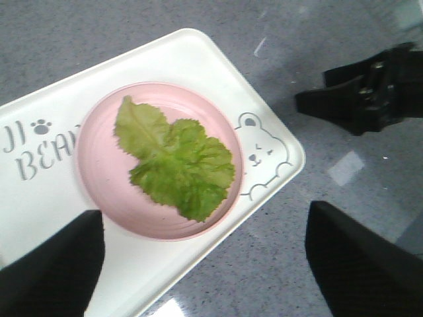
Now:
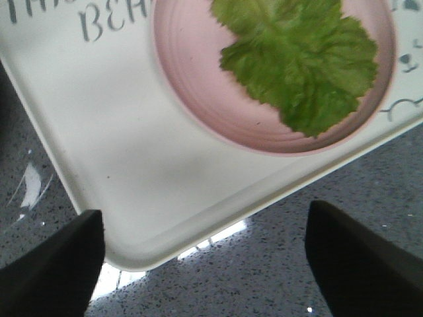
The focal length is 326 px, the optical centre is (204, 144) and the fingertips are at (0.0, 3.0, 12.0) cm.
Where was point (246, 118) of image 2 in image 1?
[154, 216]
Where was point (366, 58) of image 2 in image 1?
[226, 162]
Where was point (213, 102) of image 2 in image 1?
[128, 209]
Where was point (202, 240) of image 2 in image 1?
out of view
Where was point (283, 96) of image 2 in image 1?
[176, 196]
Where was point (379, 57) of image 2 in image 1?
[234, 160]
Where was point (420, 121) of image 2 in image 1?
[270, 196]
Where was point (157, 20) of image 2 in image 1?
[80, 156]
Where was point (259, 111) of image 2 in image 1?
[162, 210]
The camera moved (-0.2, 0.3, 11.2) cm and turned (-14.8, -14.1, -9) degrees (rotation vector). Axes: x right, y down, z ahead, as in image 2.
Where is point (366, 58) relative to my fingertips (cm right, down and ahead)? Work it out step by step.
Same point in image 1: (226, 162)
Lens distortion: small
Corrected for the turn = (226, 162) rotated by (14.8, 14.1, 9) degrees = (315, 86)
Disparity in x = 315 - 366 = -51 px
Pixels from centre = 315 - 204 = 111 px
Depth = (focal length * move right - pixels from centre * move ahead) / disparity = (326 * (-0.2) - 111 * 11.2) / (-51) = (-65.2 - 1243.2) / (-51) = -1308.4 / (-51) = 25.7 cm
Right of the camera = (x - centre x) * depth / focal length = (366 - 204) * 25.7 / 326 = 12.8 cm
Down from the camera = (y - centre y) * depth / focal length = (58 - 144) * 25.7 / 326 = -6.8 cm
From the fingertips = (right, down, depth) - fingertips = (12.8, -6.8, 25.7) - (0.0, 3.0, 12.0) = (12.8, -9.8, 13.7) cm
Between the fingers? no
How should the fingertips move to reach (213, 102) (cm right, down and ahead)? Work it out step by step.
Same point in image 1: (128, 209)
Lens distortion: small
Corrected for the turn = (128, 209) rotated by (14.8, 14.1, 9) degrees = (208, 117)
Disparity in y = 117 - 102 = 15 px
Pixels from centre = 117 - 144 = -27 px
Depth = (focal length * move down - pixels from centre * move ahead) / disparity = (326 * 0.3 - (-27) * 11.2) / 15 = (97.8 - (-302.4)) / 15 = 400.2 / 15 = 26.7 cm
Right of the camera = (x - centre x) * depth / focal length = (213 - 204) * 26.7 / 326 = 0.7 cm
Down from the camera = (y - centre y) * depth / focal length = (102 - 144) * 26.7 / 326 = -3.4 cm
From the fingertips = (right, down, depth) - fingertips = (0.7, -3.4, 26.7) - (0.0, 3.0, 12.0) = (0.7, -6.4, 14.7) cm
Between the fingers? no
